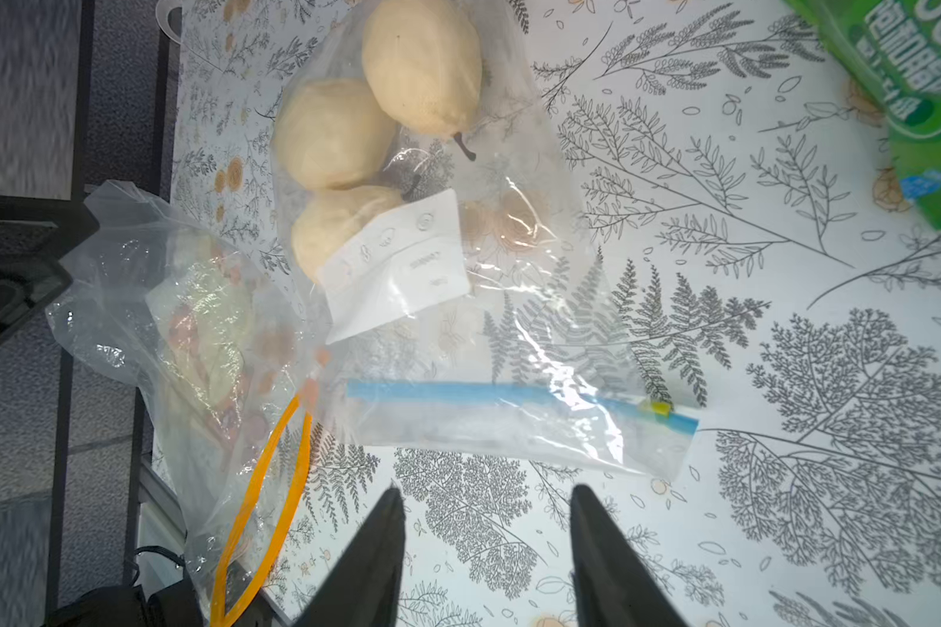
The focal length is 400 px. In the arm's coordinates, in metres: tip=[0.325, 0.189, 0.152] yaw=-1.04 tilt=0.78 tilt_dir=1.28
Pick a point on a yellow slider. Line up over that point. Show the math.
Yellow slider: at (659, 410)
Going straight down, the gripper lands at: (631, 403)
Gap right in the image ≈ 0.014 m
Gap up in the image ≈ -0.002 m
Image right, in the arm's axes = (cos(yaw), sin(yaw)) = (cos(-1.04), sin(-1.04)) = (0.506, -0.862)
Image up, in the arm's axes = (-sin(yaw), cos(yaw)) = (0.862, 0.506)
Move = gap right * image right + gap up * image up = 0.014 * (0.506, -0.862) + (-0.002) * (0.862, 0.506) = (0.005, -0.013) m
New position = tip + move = (0.325, 0.189) + (0.005, -0.013) = (0.330, 0.176) m
Distance to move = sqrt(0.005^2 + (-0.013)^2) = 0.014 m
Already lined up (within 0.02 m)? 0.014 < 0.02, so yes
